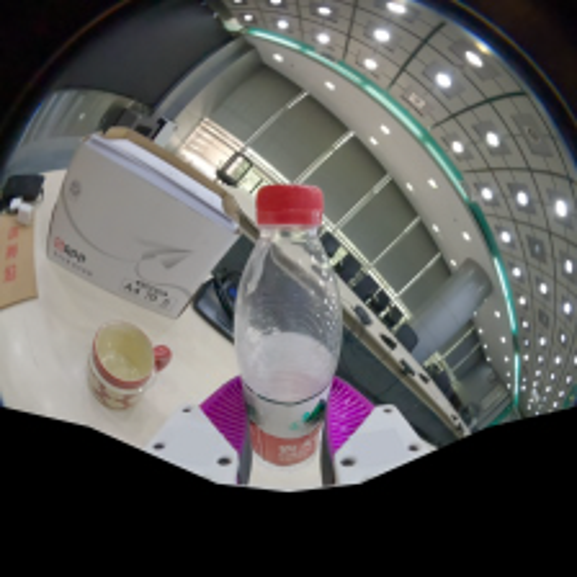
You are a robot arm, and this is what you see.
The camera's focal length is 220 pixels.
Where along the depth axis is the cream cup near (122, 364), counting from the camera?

~17.2 cm.

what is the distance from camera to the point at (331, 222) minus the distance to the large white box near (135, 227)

~457.1 cm.

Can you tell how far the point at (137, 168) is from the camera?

~20.9 cm.

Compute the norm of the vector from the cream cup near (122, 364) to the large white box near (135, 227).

~18.4 cm.

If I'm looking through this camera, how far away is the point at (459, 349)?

~582.1 cm.

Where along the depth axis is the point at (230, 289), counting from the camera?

~52.9 cm.

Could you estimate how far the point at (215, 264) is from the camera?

~33.8 cm.

